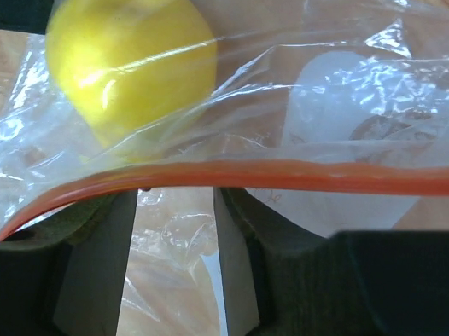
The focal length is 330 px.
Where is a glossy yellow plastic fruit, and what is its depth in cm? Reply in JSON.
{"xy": [132, 46], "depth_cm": 13.4}
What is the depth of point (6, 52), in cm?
20.9
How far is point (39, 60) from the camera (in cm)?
20.3
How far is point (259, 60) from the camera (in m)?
0.168
